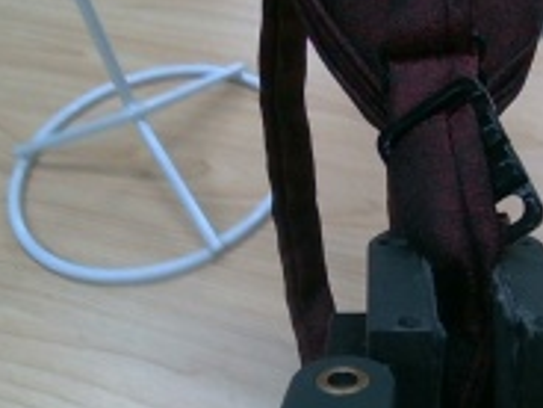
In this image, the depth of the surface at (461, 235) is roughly nine centimetres.
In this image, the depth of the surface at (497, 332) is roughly eight centimetres.
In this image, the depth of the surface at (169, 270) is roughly twenty-seven centimetres.
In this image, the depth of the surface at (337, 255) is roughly twenty-six centimetres.
